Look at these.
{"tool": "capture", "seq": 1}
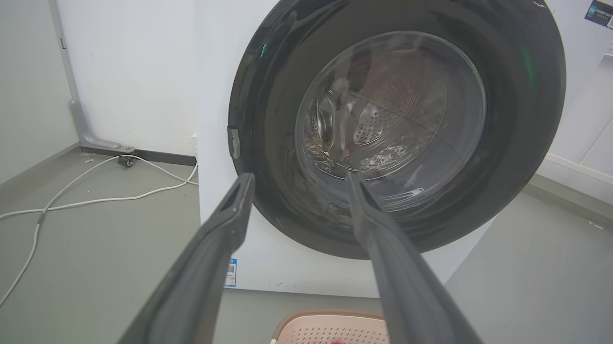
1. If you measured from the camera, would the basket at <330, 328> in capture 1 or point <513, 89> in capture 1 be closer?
Point <513, 89> in capture 1.
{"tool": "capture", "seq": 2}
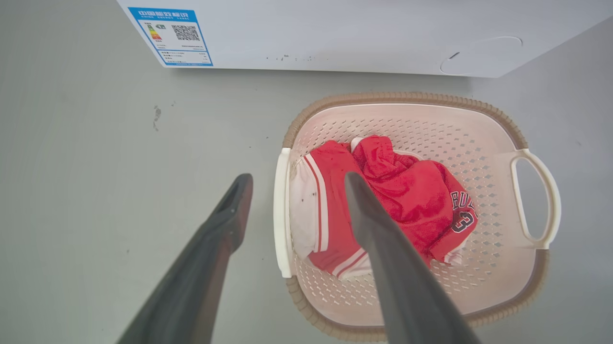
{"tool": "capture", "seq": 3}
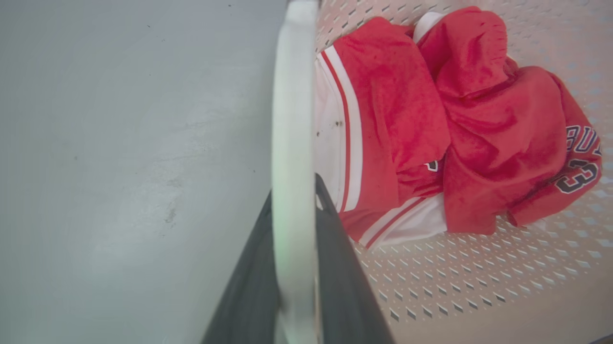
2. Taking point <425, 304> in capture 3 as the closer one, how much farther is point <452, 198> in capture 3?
About 1.3 inches.
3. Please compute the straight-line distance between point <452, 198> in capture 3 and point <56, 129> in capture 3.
About 14.8 inches.
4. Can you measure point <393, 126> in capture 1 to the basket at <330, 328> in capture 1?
About 16.5 inches.
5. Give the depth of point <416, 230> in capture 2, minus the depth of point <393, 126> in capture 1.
-4.7 inches.
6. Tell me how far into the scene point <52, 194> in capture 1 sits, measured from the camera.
About 31.7 inches.
